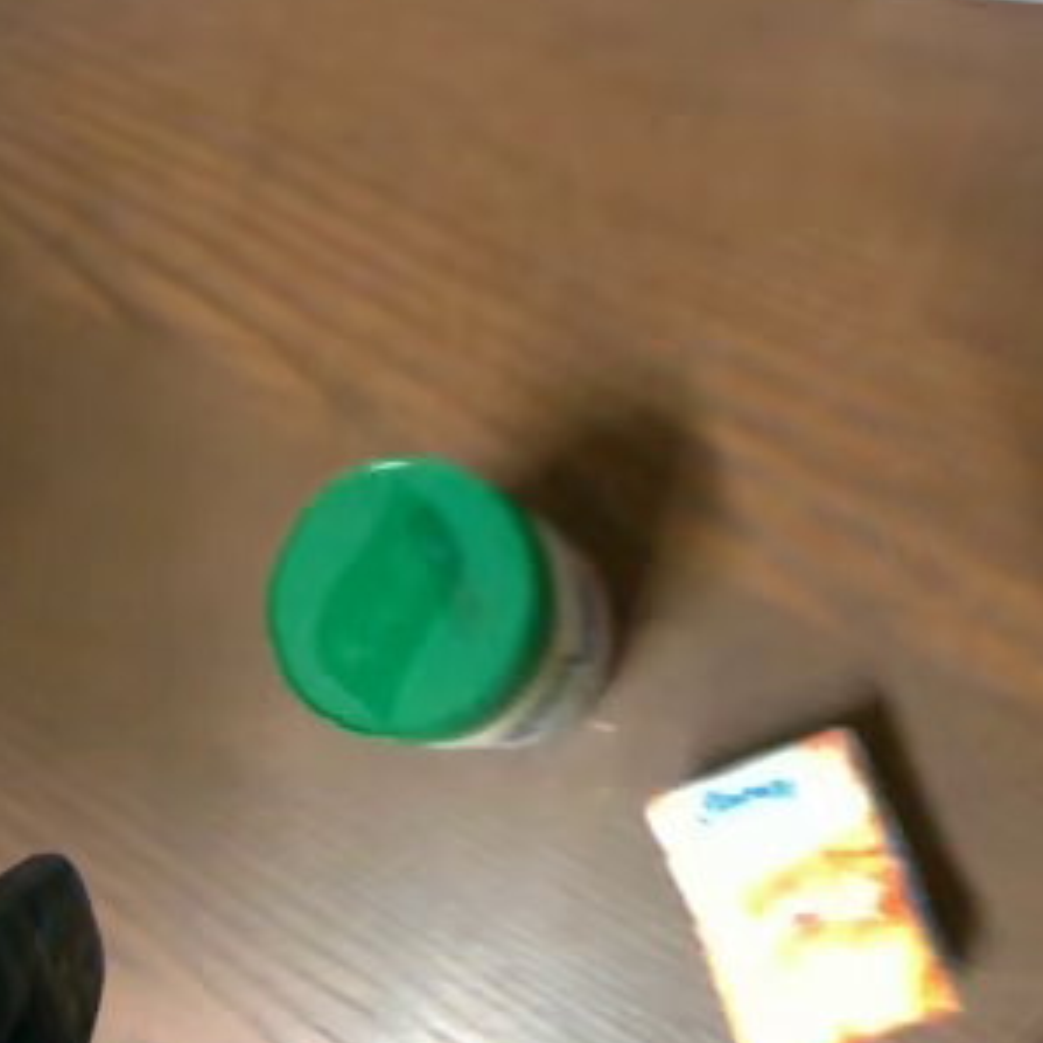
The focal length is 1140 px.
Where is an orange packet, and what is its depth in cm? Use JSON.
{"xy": [778, 838], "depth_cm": 28.0}
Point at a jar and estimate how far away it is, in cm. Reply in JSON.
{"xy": [435, 596], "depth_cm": 25.5}
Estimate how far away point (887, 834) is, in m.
0.28
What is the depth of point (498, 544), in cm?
25.7
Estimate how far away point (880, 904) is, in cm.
27.2
